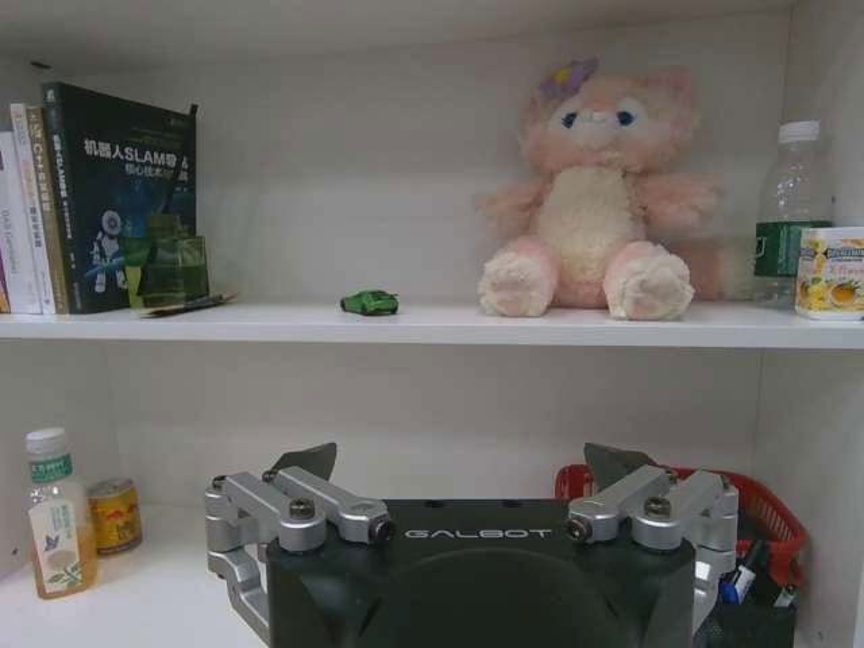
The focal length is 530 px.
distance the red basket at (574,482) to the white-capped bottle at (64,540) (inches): 25.4
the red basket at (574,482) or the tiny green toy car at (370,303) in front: tiny green toy car
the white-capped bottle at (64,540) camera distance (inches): 25.2
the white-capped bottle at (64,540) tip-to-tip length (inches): 8.2
